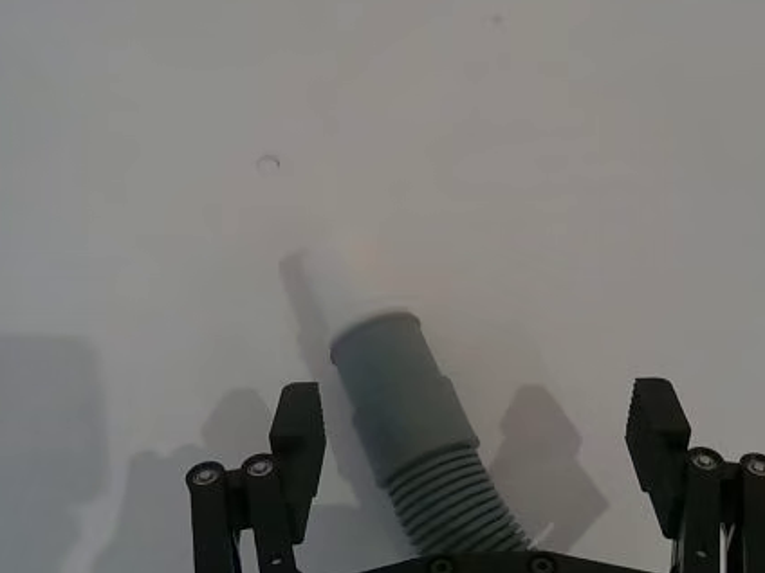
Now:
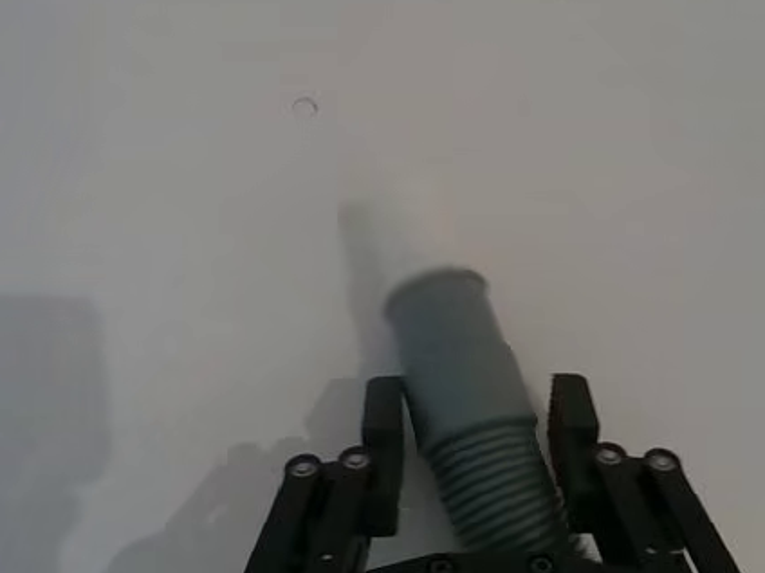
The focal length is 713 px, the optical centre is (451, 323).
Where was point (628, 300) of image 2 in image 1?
[582, 310]
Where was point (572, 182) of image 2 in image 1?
[520, 204]
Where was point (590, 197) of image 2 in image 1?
[539, 216]
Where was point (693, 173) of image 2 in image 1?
[633, 182]
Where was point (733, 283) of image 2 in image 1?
[678, 283]
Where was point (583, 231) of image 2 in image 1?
[535, 250]
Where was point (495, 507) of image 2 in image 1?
[469, 529]
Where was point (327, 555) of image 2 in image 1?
on the gripper
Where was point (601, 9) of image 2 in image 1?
[532, 31]
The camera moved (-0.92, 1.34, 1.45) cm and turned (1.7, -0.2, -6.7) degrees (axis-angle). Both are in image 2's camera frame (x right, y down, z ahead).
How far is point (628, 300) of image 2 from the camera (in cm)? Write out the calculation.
Match in image 1: (582, 310)
Lens distortion: small
Corrected for the turn = (582, 310) rotated by (-1.7, 0.2, 6.7) degrees = (584, 347)
Parallax in y = 347 − 300 = 47 px
Pixels from centre = 347 − 323 = 24 px
Depth = (focal length × move down − pixels from centre × move ahead) / parallax = (713 × 1.34 − 24 × 1.45) / 47 = (955.42 − 34.8) / 47 = 920.62 / 47 = 19.6 cm
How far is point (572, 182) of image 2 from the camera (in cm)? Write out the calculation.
Match in image 1: (520, 204)
Lens distortion: small
Corrected for the turn = (520, 204) rotated by (-1.7, 0.2, 6.7) degrees = (534, 235)
Parallax in y = 235 − 182 = 53 px
Pixels from centre = 235 − 323 = -88 px
Depth = (focal length × move down − pixels from centre × move ahead) / parallax = (713 × 1.34 − (-88) × 1.45) / 53 = (955.42 − (-127.6)) / 53 = 1083.02 / 53 = 20.4 cm
